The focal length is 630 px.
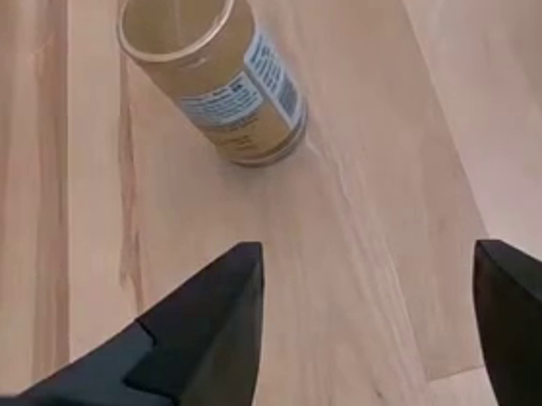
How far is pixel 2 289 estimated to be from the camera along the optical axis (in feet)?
1.284

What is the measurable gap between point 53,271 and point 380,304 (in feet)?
0.651

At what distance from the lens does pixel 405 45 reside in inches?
13.96

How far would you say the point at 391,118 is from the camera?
1.117 ft

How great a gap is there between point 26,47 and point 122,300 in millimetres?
229

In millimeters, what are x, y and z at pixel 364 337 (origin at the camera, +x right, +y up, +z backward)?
(46, -64, -303)

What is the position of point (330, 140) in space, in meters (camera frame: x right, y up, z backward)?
(0.034, 0.036, -0.350)

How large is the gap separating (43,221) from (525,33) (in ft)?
1.013

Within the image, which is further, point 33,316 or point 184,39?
point 33,316

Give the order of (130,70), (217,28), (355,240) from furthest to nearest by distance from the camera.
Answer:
(130,70), (355,240), (217,28)

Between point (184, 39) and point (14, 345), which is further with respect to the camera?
point (14, 345)

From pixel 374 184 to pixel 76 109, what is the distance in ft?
0.715

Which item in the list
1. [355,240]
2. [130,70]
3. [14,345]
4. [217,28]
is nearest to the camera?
[217,28]

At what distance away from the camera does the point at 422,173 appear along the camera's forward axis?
0.322 meters

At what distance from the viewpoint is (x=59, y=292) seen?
0.376m

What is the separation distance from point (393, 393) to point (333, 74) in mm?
181

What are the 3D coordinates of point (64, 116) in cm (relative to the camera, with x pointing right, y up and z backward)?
(-13.9, 5.9, -42.9)

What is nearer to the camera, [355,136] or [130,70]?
[355,136]

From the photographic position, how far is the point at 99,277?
37.0cm

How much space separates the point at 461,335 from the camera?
28.6cm

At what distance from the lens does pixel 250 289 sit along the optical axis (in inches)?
3.51

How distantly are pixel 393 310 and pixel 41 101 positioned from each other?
288 mm

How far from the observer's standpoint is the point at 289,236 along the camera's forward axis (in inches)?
13.24
